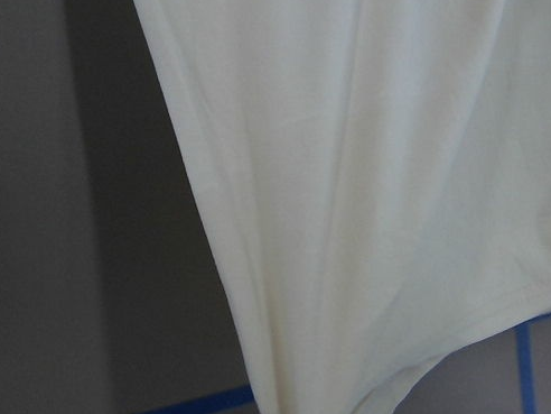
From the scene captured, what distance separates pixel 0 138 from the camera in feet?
0.765

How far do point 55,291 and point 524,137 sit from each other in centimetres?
26.3

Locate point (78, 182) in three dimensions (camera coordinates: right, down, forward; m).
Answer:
(-0.092, -0.011, 0.242)

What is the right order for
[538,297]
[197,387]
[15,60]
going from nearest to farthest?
[15,60] → [197,387] → [538,297]

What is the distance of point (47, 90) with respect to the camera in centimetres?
23.8

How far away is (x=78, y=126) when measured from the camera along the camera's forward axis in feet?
0.793

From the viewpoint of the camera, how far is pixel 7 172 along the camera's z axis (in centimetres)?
23.4

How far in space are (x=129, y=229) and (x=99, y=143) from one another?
1.68 inches

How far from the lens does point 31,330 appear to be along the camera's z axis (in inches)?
9.34

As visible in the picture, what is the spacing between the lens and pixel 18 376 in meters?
0.235

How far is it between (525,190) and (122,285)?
22.6cm

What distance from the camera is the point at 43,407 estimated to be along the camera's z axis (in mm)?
239

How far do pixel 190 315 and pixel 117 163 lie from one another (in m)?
0.083

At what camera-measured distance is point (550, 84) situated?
0.307 meters

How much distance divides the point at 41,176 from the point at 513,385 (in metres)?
0.292

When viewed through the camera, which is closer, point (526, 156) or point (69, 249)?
point (69, 249)

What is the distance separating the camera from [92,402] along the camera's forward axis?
0.245m

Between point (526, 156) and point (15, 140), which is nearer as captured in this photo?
point (15, 140)

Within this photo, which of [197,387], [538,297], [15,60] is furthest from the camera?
[538,297]

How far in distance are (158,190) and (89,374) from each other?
93mm

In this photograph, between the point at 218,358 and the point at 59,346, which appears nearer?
the point at 59,346

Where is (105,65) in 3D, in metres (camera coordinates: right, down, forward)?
(-0.079, -0.066, 0.244)

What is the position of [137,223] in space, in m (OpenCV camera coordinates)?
(-0.066, 0.008, 0.250)
